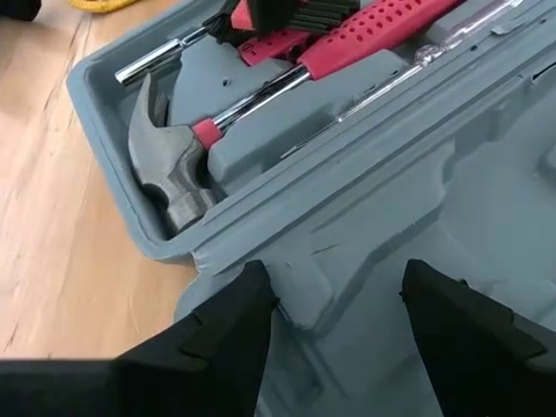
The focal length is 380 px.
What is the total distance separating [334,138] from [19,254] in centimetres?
14.0

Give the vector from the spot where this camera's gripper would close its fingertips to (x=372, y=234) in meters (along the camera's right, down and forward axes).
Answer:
(0.010, -0.012, 0.009)

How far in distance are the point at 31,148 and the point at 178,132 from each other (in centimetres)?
10.1

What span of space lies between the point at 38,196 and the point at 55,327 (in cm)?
6.7

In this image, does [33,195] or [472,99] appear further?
[33,195]

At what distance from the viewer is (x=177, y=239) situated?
0.124 meters

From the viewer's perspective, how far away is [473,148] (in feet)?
0.429

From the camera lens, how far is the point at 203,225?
124 mm

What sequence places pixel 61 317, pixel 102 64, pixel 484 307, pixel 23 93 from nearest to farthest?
1. pixel 484 307
2. pixel 61 317
3. pixel 102 64
4. pixel 23 93

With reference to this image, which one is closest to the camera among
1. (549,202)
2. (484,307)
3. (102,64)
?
(484,307)

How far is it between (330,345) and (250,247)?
0.126 feet

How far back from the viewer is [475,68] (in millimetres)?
129

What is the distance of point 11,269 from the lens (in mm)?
164

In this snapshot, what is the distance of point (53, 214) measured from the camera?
0.566ft

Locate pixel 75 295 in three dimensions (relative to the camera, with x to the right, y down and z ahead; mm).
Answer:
(-76, 33, 149)

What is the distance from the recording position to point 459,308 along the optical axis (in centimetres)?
7.3

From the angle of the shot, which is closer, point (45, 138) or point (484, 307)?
point (484, 307)

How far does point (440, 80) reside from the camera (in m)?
0.129

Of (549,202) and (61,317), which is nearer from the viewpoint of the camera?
(549,202)

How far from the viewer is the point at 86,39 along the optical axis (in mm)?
236

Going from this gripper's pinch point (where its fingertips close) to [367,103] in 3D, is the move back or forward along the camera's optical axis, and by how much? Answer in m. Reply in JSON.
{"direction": "forward", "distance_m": 0.026}

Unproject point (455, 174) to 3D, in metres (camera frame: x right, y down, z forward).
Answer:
(0.063, -0.012, 0.128)

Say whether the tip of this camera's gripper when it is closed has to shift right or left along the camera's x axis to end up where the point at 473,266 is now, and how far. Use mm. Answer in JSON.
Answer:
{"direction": "right", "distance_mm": 39}

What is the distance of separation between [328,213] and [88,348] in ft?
0.317

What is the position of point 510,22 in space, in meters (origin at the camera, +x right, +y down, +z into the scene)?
(0.086, -0.069, 0.131)

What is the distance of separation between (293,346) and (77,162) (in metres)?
0.139

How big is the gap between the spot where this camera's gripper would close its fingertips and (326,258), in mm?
11
